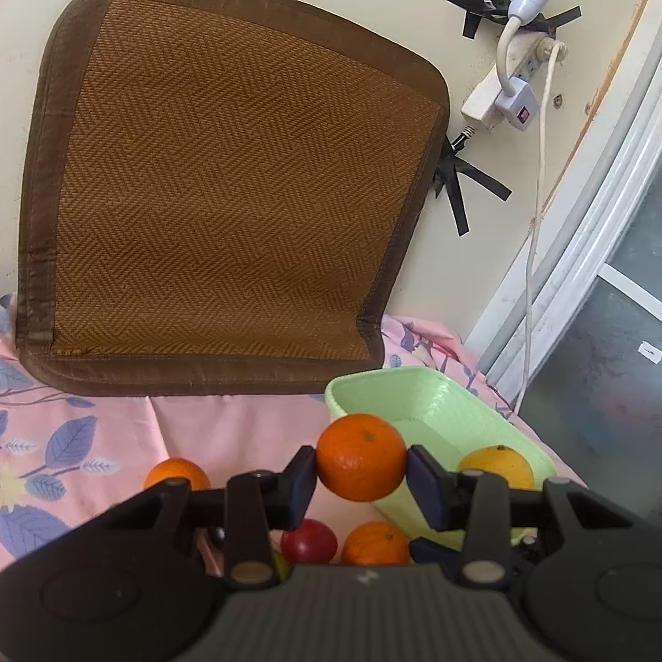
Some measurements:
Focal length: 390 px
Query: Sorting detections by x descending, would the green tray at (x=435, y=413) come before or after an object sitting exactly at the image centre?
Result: before
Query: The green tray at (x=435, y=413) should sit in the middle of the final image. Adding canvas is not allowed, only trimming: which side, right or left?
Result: left
